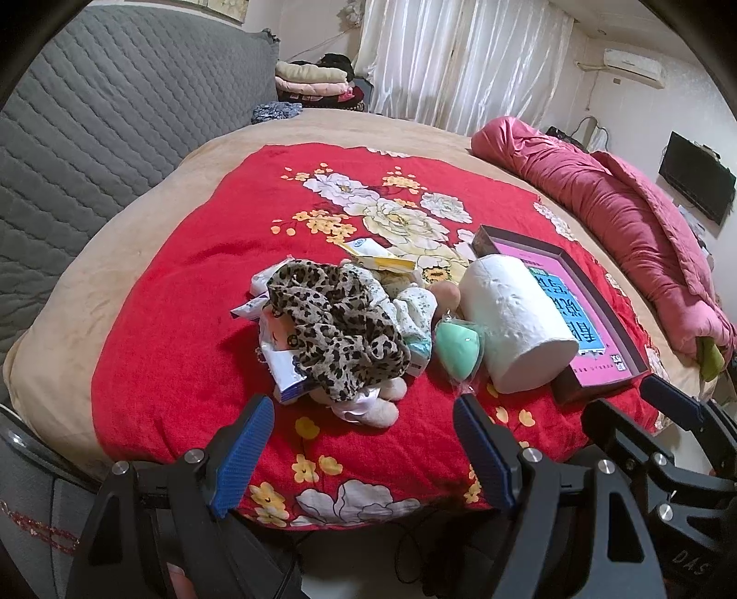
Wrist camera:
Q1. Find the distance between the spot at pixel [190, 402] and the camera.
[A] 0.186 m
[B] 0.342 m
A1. [A]

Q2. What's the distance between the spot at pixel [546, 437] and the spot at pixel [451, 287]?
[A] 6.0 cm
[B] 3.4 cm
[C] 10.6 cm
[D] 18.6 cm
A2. [D]

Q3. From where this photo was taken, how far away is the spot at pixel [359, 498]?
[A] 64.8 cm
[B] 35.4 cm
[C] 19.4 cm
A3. [C]

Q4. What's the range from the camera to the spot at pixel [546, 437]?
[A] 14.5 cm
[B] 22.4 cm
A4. [B]

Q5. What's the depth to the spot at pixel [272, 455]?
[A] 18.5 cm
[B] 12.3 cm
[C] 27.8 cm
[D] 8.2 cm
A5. [A]

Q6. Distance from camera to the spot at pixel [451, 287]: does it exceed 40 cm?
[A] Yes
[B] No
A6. [B]

